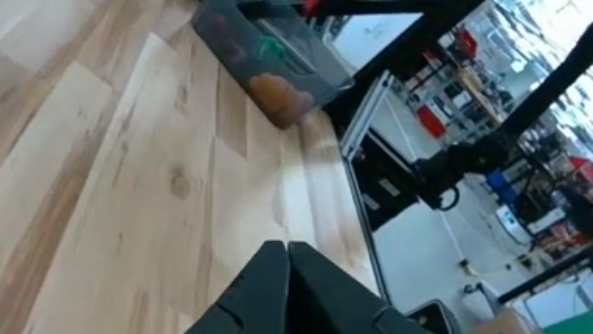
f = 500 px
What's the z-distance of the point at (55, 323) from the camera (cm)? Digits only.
22.0
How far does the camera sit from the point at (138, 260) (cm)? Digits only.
29.0
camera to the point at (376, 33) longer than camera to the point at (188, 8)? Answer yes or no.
Yes
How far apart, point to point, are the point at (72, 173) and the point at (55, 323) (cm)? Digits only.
10.0
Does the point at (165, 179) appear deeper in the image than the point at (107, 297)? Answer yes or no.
Yes
